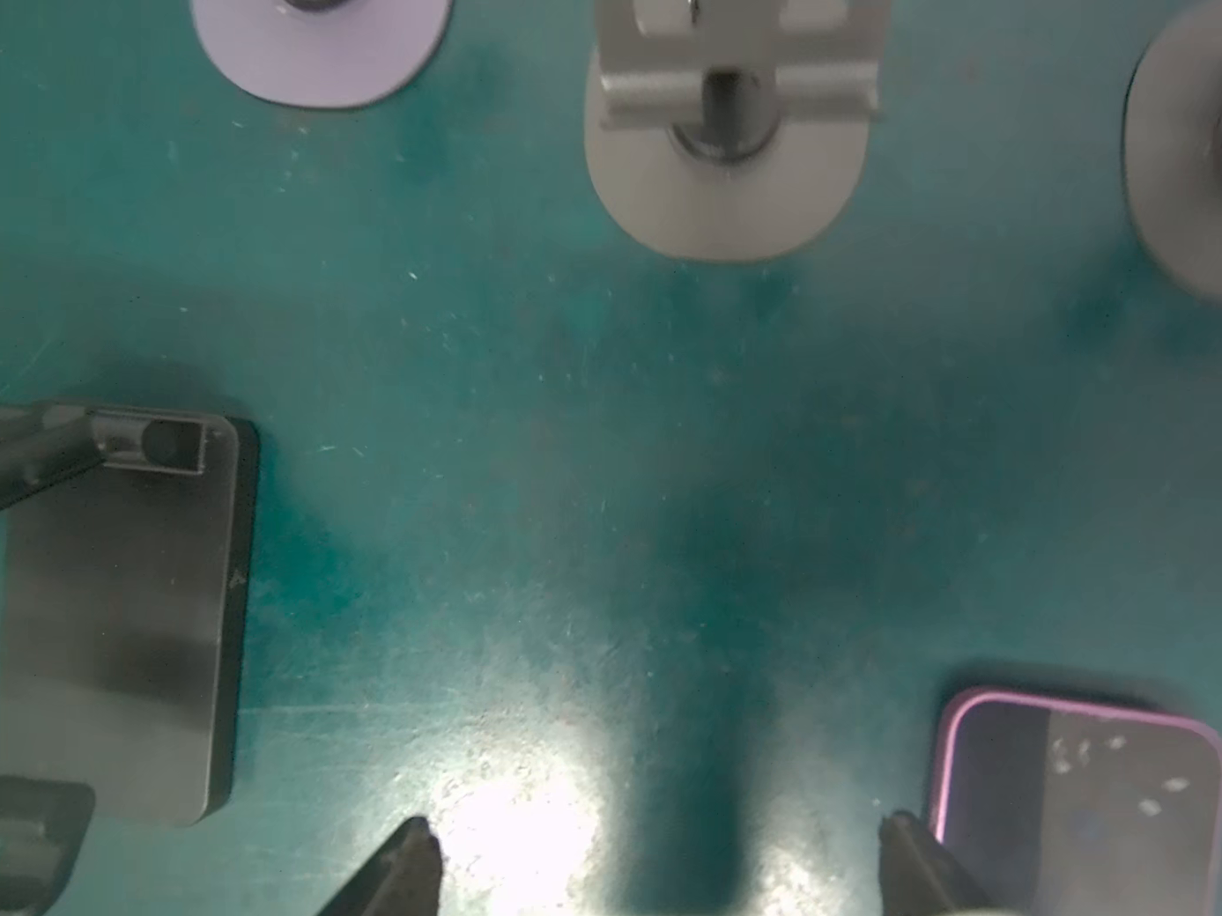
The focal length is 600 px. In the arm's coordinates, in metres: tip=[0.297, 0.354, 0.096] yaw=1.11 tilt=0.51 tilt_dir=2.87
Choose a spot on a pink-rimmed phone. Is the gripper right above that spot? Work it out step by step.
Pink-rimmed phone: pixel (1077, 825)
Spot straight below the gripper: (678, 705)
Error right in the picture ≈ 0.110 m
Error up in the picture ≈ -0.030 m
Picture right, in the arm's axes = (cos(yaw), sin(yaw)) = (cos(1.11), sin(1.11)) = (0.445, 0.896)
Picture up, in the arm's axes = (-sin(yaw), cos(yaw)) = (-0.896, 0.445)
Move = error right × picture right + error up × picture up = 0.110 × (0.445, 0.896) + (-0.030) × (-0.896, 0.445) = (0.076, 0.085) m
Goal = tip + move = (0.297, 0.354) + (0.076, 0.085) = (0.373, 0.439) m
Distance to move = √(0.076² + 0.085²) = 0.114 m
Lined up (within 0.02 m)? 0.114 ≥ 0.02, so no
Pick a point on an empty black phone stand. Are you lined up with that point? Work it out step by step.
Empty black phone stand: pixel (121, 614)
Spot straight below the gripper: (678, 705)
Error right in the picture ≈ -0.168 m
Error up in the picture ≈ 0.025 m
Picture right, in the arm's axes = (cos(yaw), sin(yaw)) = (cos(1.11), sin(1.11)) = (0.445, 0.896)
Picture up, in the arm's axes = (-sin(yaw), cos(yaw)) = (-0.896, 0.445)
Move = error right × picture right + error up × picture up = -0.168 × (0.445, 0.896) + 0.025 × (-0.896, 0.445) = (-0.097, -0.139) m
Goal = tip + move = (0.297, 0.354) + (-0.097, -0.139) = (0.200, 0.215) m
Distance to move = √((-0.097)² + (-0.139)²) = 0.169 m
Lined up (within 0.02 m)? 0.169 ≥ 0.02, so no
